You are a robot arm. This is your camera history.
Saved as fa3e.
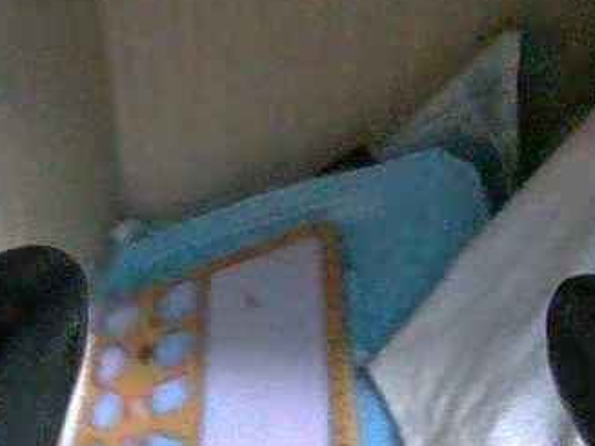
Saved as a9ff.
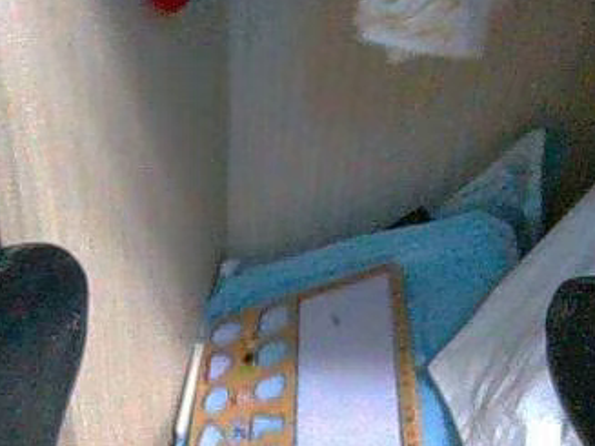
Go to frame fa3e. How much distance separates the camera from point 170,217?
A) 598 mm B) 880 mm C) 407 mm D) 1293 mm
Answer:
A
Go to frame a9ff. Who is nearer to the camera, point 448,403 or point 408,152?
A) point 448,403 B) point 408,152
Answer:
A
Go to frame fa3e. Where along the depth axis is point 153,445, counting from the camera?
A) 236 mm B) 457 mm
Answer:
B
